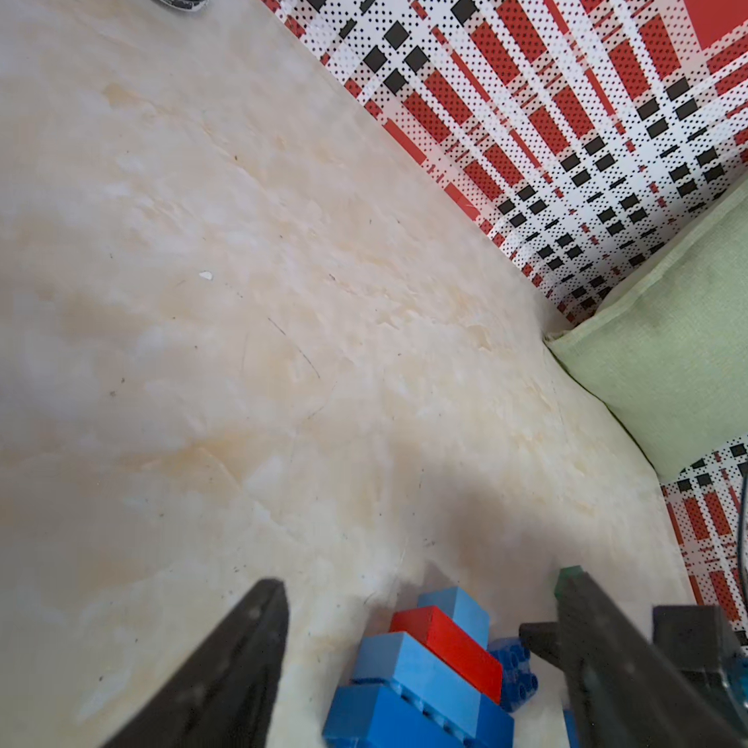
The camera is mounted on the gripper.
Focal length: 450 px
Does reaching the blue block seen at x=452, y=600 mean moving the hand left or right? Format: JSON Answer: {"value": "right"}
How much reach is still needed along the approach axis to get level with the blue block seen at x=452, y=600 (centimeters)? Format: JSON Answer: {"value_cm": 10.4}
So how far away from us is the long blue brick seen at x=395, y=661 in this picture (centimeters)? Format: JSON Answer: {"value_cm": 20.9}
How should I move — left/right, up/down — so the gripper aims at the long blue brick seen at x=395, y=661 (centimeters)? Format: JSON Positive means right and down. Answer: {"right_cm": -1.2, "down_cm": 13.0}
